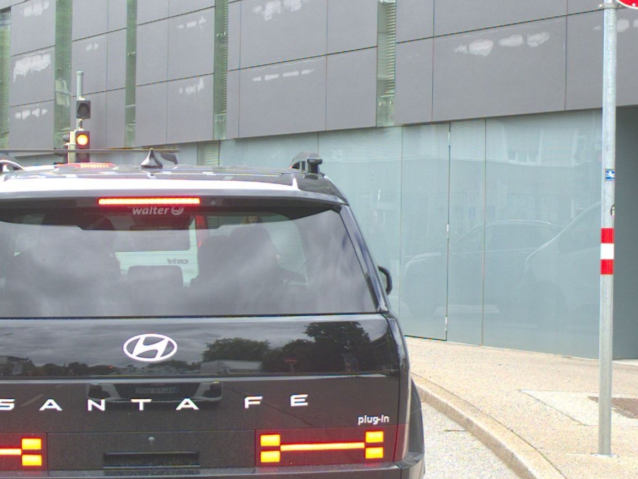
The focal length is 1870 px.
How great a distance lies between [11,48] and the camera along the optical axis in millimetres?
40818

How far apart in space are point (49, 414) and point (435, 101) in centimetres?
1854

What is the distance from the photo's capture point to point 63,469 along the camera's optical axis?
18.9 ft

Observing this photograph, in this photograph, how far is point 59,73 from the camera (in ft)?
125

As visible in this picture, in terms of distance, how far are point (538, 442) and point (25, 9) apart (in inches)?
1205

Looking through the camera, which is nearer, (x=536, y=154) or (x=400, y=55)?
(x=536, y=154)

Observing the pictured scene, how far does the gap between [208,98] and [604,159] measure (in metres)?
11.2

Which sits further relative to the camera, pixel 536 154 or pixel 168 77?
pixel 168 77

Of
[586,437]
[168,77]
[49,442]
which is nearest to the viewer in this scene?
[49,442]

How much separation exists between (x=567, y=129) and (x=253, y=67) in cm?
864

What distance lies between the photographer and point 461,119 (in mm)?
23467

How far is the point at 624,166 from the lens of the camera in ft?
67.7

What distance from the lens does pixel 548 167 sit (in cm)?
2193

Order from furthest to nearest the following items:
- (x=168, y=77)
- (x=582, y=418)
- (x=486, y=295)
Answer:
1. (x=168, y=77)
2. (x=486, y=295)
3. (x=582, y=418)

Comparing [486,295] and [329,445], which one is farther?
[486,295]

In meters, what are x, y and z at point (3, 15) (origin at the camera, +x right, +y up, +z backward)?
(-7.10, 5.01, -41.92)

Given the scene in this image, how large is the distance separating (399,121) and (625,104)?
535 cm

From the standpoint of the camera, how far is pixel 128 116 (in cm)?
3440

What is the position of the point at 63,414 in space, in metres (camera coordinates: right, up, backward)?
(-0.79, -0.54, -5.77)

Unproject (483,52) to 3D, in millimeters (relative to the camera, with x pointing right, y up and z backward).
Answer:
(2018, 2285, -23033)

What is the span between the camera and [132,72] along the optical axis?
34.1 m

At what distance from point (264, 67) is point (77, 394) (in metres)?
23.2

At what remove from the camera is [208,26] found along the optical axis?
30.8m
